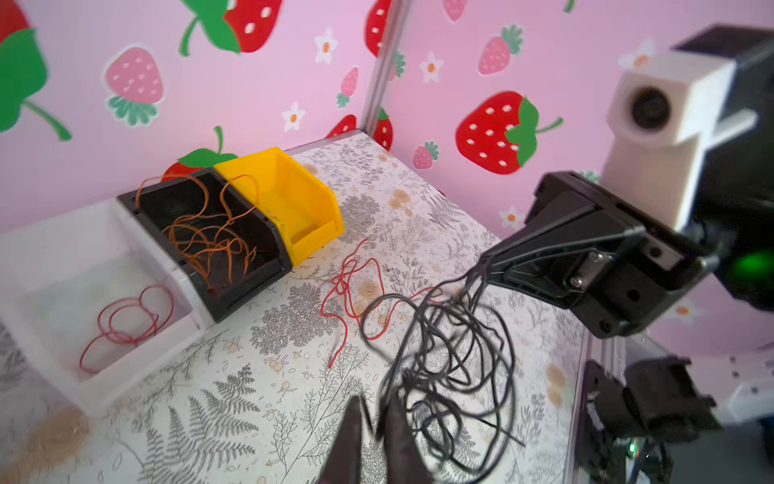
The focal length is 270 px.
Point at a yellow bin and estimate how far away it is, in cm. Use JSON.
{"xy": [309, 197], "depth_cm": 48.7}
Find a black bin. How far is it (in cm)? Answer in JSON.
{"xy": [234, 301], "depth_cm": 34.3}
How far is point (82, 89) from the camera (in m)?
0.331
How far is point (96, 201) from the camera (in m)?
0.410
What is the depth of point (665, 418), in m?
0.352
